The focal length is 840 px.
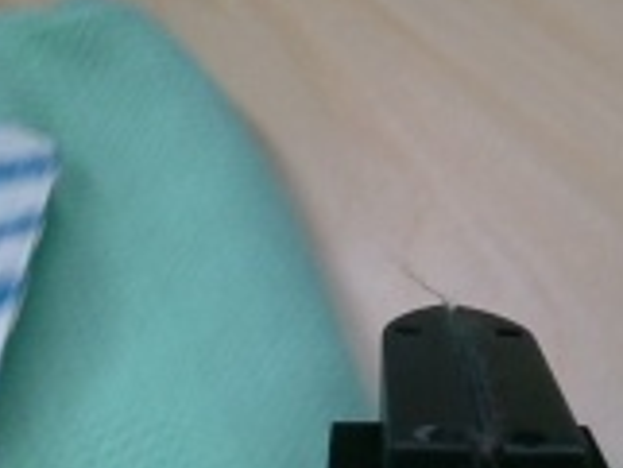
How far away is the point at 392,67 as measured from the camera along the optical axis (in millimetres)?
201

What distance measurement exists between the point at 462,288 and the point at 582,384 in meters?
0.030

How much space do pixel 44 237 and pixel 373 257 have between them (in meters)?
0.061

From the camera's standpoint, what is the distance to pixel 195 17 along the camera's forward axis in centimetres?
22.2

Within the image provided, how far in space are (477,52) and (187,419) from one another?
0.123m

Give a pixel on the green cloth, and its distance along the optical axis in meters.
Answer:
[125, 295], 0.136 meters

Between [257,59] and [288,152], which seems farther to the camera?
[257,59]

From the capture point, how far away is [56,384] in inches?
4.83

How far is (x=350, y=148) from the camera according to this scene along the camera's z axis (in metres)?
0.186

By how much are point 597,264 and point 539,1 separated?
8.0 centimetres

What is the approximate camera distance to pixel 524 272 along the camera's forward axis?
0.160m

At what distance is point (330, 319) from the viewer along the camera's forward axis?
147 mm

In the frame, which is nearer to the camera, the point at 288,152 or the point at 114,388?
the point at 114,388

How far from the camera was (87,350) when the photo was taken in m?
0.127

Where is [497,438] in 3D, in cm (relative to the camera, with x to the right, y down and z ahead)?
(1.6, 1.7, 6.9)

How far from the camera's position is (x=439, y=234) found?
0.169 metres

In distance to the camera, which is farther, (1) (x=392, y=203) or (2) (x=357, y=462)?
(1) (x=392, y=203)

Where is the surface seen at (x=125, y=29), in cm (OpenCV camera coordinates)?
(-4.4, -4.8, 21.0)
